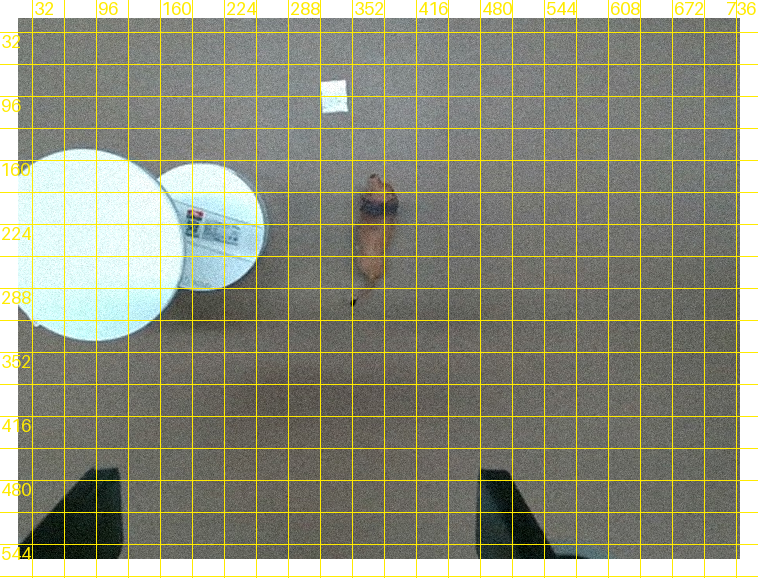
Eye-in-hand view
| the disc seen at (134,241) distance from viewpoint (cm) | 35 |
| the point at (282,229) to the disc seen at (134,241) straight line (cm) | 23 |
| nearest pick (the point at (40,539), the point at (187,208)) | point at (40,539) |
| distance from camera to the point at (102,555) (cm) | 14 |
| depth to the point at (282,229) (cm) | 58 |
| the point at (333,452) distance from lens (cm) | 62 |
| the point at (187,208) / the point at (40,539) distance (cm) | 46 |
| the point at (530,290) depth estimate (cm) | 61 |
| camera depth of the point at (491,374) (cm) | 62 |
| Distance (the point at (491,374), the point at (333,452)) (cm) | 18 |
